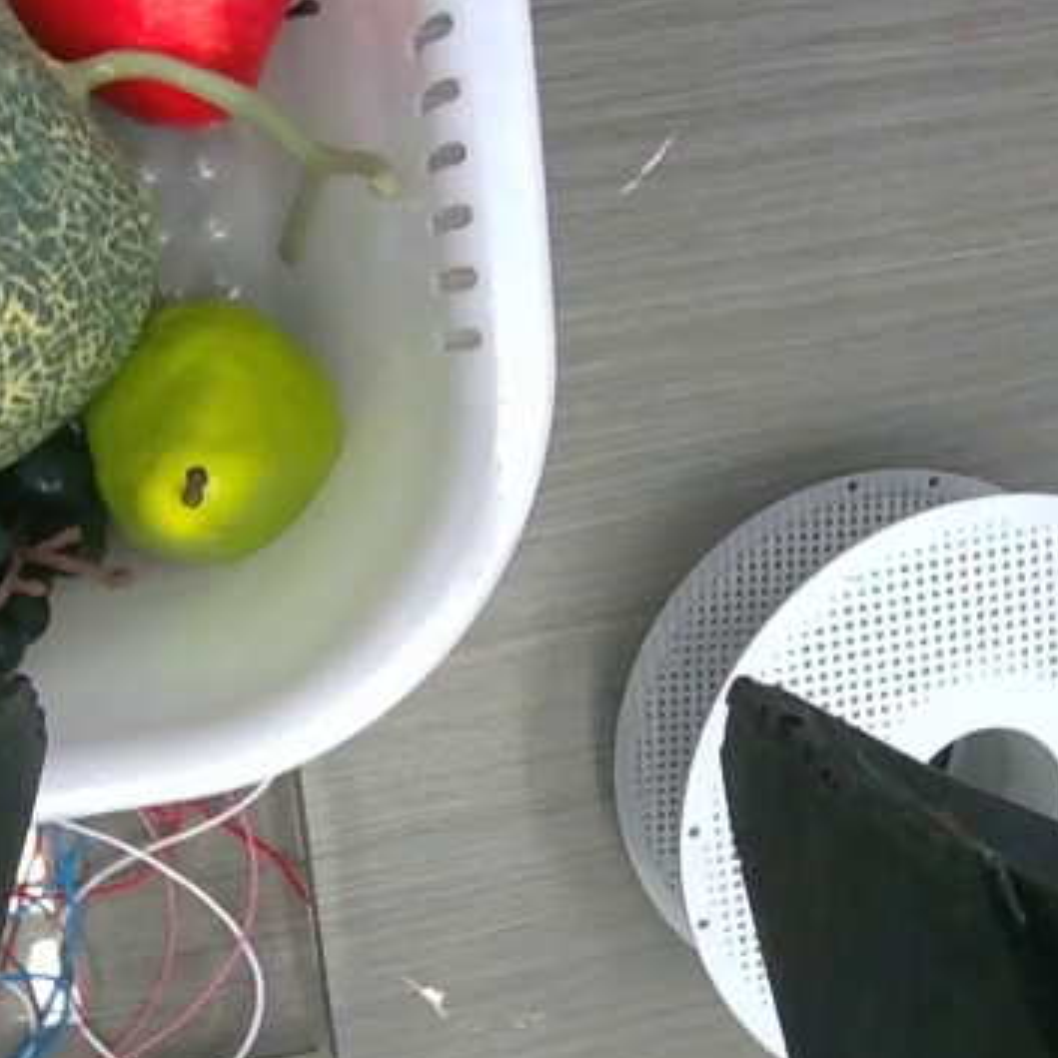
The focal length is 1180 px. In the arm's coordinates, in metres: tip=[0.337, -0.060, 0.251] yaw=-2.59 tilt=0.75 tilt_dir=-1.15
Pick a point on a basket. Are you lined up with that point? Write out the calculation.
Basket: at (193, 681)
Where the gripper would land if lowered vertically: (307, 543)
Error right in the picture ≈ -0.028 m
Error up in the picture ≈ -0.028 m
Picture right, in the arm's axes = (cos(yaw), sin(yaw)) = (cos(-2.59), sin(-2.59)) = (-0.852, -0.524)
Picture up, in the arm's axes = (-sin(yaw), cos(yaw)) = (0.524, -0.852)
Move = error right × picture right + error up × picture up = -0.028 × (-0.852, -0.524) + (-0.028) × (0.524, -0.852) = (0.009, 0.039) m
Target = tip + move = (0.337, -0.060) + (0.009, 0.039) = (0.346, -0.021) m
Distance to move = √(0.009² + 0.039²) = 0.040 m
Lined up (within 0.02 m)? 0.040 ≥ 0.02, so no
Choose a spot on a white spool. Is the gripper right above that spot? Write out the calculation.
White spool: at (1038, 639)
Where the gripper would land if lowered vertically: (307, 543)
Error right in the picture ≈ 0.220 m
Error up in the picture ≈ -0.034 m
Picture right, in the arm's axes = (cos(yaw), sin(yaw)) = (cos(-2.59), sin(-2.59)) = (-0.852, -0.524)
Picture up, in the arm's axes = (-sin(yaw), cos(yaw)) = (0.524, -0.852)
Move = error right × picture right + error up × picture up = 0.220 × (-0.852, -0.524) + (-0.034) × (0.524, -0.852) = (-0.205, -0.086) m
Target = tip + move = (0.337, -0.060) + (-0.205, -0.086) = (0.132, -0.146) m
Distance to move = √((-0.205)² + (-0.086)²) = 0.222 m
Lined up (within 0.02 m)? 0.222 ≥ 0.02, so no
